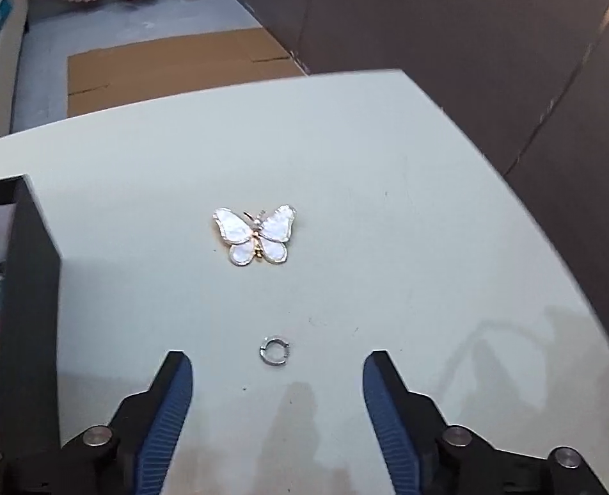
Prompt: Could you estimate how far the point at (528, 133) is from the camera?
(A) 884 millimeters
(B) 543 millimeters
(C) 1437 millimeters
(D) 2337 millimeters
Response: (B) 543 millimeters

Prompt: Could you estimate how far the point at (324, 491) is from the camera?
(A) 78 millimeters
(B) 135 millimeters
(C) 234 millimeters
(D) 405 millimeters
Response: (B) 135 millimeters

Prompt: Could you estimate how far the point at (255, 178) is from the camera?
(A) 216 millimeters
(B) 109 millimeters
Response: (A) 216 millimeters

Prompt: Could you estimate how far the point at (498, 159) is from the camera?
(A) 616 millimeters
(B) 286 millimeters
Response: (A) 616 millimeters

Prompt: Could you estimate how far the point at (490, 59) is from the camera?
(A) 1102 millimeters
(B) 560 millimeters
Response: (B) 560 millimeters

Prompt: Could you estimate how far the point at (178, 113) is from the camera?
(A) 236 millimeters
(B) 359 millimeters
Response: (A) 236 millimeters

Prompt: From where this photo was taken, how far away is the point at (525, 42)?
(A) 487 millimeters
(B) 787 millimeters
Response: (A) 487 millimeters

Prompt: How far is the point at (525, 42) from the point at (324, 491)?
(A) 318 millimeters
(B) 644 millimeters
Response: (B) 644 millimeters

